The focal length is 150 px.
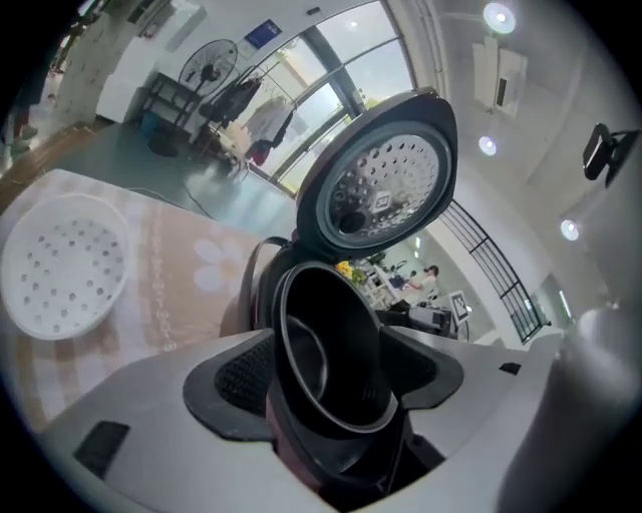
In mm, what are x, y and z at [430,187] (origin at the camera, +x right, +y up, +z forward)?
(177, 115, 217)

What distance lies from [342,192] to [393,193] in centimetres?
8.8

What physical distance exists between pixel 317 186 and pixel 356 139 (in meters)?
0.06

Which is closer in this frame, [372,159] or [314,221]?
[372,159]

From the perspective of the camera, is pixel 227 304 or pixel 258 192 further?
pixel 258 192

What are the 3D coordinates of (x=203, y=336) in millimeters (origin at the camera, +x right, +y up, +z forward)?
(-202, -133, 191)

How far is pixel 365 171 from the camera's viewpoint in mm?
171

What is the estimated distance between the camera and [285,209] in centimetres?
291.1

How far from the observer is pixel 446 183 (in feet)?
0.68

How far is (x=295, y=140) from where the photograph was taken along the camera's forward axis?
2617mm

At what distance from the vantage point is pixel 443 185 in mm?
209

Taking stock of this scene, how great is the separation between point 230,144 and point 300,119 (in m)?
1.41

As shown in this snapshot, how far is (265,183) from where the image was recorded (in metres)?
2.90

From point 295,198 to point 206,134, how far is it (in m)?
2.48

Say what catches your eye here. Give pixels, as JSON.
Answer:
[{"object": "cloth", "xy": [181, 300]}]

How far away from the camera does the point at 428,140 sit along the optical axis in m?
0.14

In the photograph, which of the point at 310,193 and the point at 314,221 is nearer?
the point at 310,193

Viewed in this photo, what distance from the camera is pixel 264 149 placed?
2.11 meters
